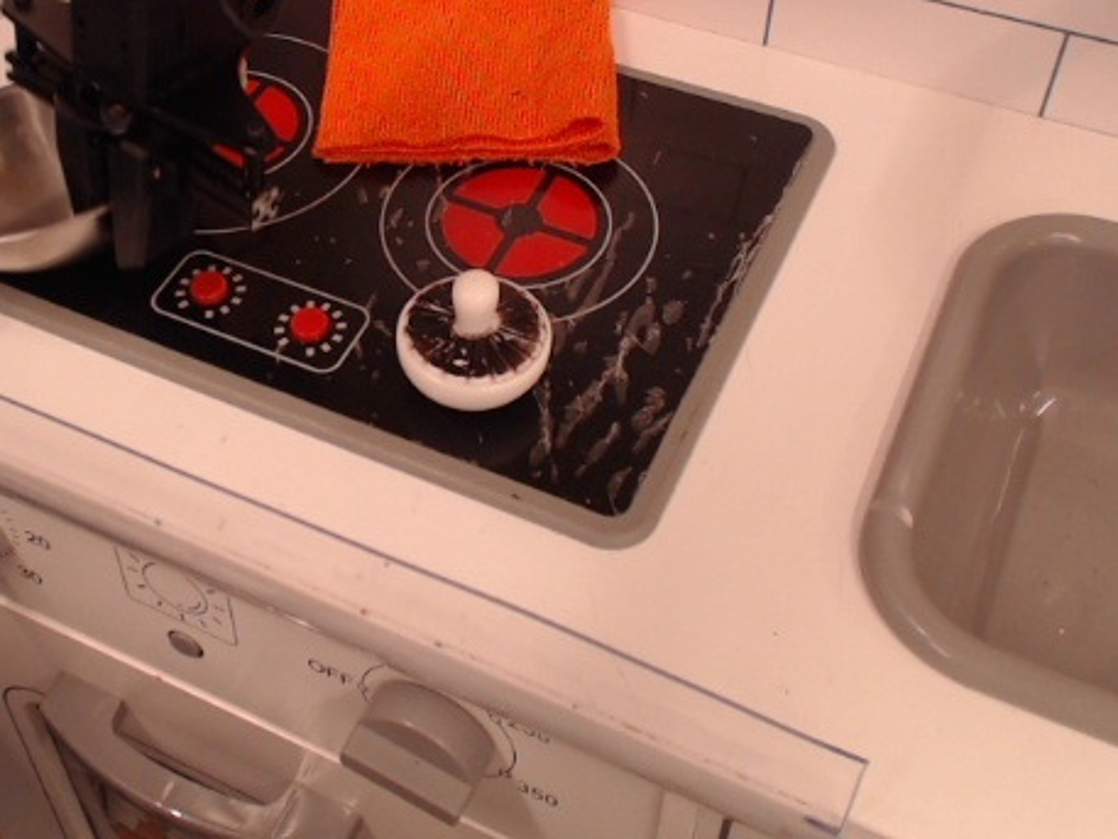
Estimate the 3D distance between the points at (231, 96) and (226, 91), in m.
0.003
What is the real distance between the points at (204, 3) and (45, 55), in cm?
6.8
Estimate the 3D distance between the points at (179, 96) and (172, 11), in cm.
2.5
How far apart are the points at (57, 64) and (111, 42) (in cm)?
5.4
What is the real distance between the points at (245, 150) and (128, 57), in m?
0.041
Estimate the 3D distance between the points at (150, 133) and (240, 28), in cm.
4.0
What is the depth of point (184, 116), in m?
0.403
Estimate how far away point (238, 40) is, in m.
0.426
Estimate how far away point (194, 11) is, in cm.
40.5
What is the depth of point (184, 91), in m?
0.412
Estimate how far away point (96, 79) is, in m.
0.413
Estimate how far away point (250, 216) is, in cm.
41.1
